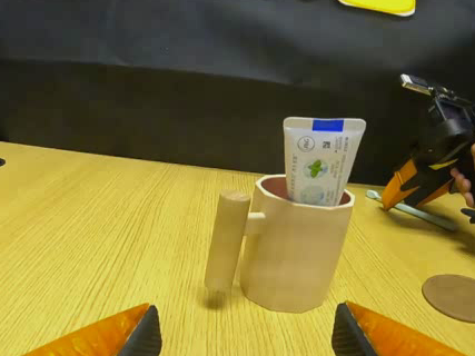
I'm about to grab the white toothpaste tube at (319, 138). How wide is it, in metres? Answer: approximately 0.04 m
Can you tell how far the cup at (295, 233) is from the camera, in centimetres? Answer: approximately 22 cm
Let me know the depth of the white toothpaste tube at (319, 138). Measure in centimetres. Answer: approximately 19 cm
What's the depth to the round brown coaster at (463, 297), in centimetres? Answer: approximately 26 cm
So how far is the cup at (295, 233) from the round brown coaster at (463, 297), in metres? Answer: approximately 0.20 m
